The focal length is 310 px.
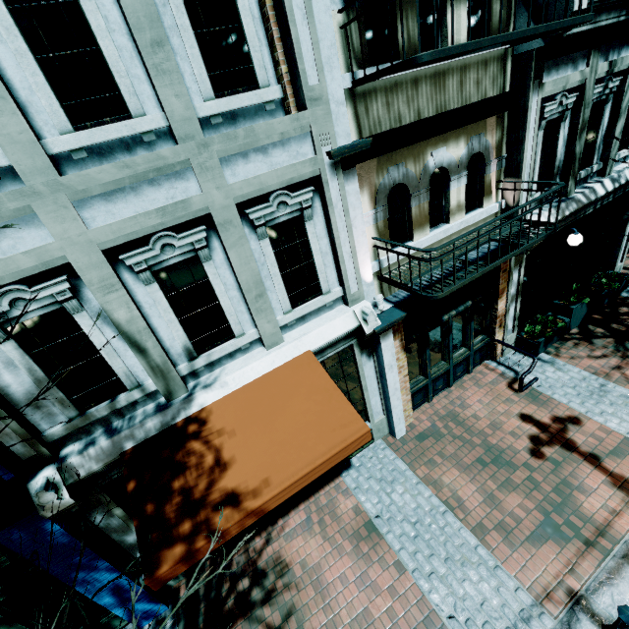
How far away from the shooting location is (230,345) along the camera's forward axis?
4.81 metres

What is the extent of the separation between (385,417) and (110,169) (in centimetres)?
672

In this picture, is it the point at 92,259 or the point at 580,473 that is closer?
the point at 92,259

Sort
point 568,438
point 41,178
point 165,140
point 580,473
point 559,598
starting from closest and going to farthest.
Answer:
point 41,178 < point 165,140 < point 559,598 < point 580,473 < point 568,438

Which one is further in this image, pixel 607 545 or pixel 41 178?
pixel 607 545

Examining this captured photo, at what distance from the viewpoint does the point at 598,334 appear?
28.1ft

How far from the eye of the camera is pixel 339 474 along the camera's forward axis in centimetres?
697

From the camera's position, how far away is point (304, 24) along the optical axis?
366 centimetres

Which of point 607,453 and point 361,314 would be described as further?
point 607,453

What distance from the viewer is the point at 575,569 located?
4840 millimetres

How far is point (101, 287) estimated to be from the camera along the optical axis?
3621mm

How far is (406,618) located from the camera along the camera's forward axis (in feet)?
15.8

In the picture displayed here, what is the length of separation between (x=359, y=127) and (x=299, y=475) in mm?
4917

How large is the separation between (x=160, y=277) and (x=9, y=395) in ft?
7.23

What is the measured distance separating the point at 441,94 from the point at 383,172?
1.59 meters

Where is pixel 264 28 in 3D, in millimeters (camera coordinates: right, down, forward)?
(-614, -3530, 3889)

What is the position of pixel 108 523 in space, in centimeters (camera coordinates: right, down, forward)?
(-318, 322, 485)

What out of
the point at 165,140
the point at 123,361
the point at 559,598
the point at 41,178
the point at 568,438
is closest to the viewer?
the point at 41,178

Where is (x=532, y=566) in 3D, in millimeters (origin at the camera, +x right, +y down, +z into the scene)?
(3445, 3989, 4977)

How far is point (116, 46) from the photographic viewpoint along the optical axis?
3332 millimetres

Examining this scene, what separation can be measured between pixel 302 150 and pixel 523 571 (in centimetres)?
717

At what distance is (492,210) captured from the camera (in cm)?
669

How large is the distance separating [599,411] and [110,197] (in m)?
9.60
